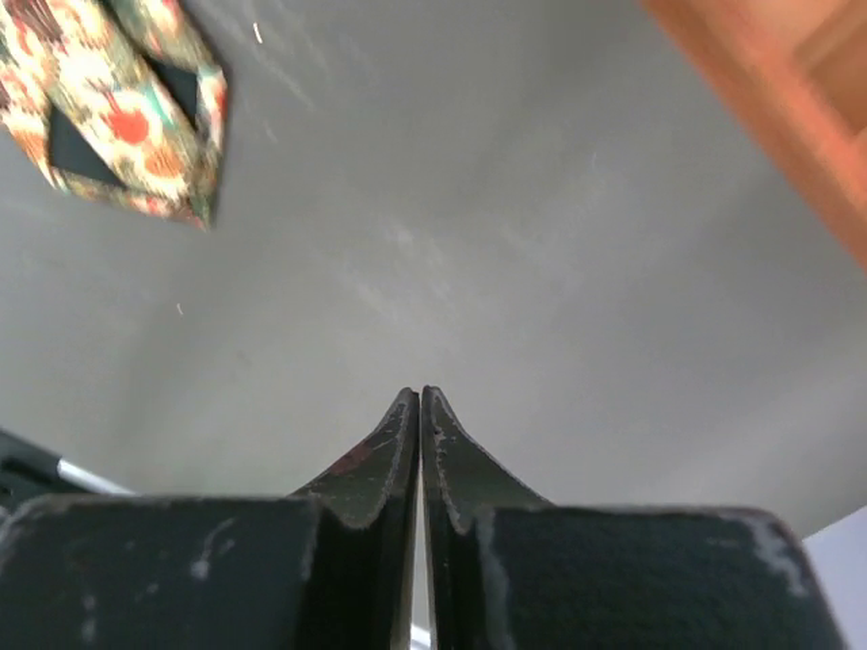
I need to move sideways to line up with the fabric at (113, 84), and the move is 102mm left.
Looking down the gripper's axis, the fingertips are behind the fabric at (113, 84) by 93mm.
With the gripper as reference, the wooden tray at (783, 61) sits to the right.
The gripper's remaining advance to be level with the wooden tray at (783, 61) is 90mm.
